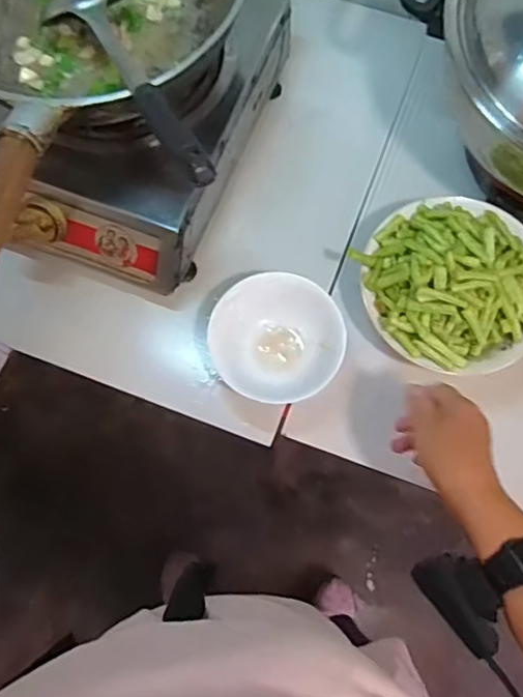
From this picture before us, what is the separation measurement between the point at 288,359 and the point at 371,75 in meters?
0.394

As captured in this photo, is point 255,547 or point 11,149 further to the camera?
point 255,547

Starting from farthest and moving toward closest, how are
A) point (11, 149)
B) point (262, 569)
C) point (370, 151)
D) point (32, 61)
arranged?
1. point (262, 569)
2. point (370, 151)
3. point (32, 61)
4. point (11, 149)

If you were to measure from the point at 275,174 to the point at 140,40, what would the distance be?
20.6cm

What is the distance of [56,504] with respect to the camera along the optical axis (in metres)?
1.322

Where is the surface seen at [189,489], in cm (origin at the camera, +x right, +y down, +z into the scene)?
(-15.6, 30.8, 133.0)

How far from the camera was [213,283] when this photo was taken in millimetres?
675

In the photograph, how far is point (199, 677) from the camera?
29.1 centimetres

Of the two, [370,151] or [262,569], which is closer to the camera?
[370,151]

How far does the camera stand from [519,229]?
613mm

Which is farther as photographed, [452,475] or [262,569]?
[262,569]

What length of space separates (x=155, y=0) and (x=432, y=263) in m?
0.387

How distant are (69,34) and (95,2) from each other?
7.8 cm

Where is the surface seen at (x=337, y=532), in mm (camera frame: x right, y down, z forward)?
(161, 383, 1254)

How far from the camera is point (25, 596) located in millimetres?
1258

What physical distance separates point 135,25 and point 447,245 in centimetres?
38.1

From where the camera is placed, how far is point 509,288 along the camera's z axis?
57.4 cm

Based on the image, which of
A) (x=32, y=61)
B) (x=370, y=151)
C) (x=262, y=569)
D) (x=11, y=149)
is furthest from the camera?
(x=262, y=569)

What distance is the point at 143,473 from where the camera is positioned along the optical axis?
4.415ft

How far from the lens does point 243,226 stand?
69.1 centimetres

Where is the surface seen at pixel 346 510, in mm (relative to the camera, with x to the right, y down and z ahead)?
(180, 336, 1254)

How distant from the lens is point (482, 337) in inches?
22.58

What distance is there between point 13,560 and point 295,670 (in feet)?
3.794
